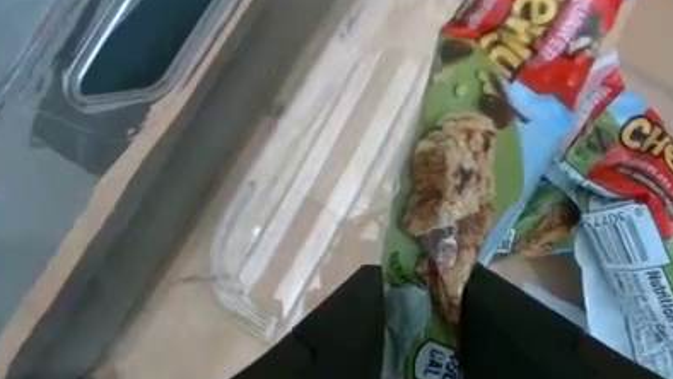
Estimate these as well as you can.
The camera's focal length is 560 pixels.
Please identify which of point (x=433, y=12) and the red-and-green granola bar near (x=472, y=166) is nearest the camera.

red-and-green granola bar near (x=472, y=166)

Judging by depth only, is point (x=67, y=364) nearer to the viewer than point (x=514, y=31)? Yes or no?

No

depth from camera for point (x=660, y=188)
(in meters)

0.145

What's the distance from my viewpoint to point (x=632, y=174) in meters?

0.147

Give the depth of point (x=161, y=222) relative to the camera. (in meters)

0.186

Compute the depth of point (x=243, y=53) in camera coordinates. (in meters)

0.190

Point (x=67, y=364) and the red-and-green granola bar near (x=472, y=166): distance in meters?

0.146

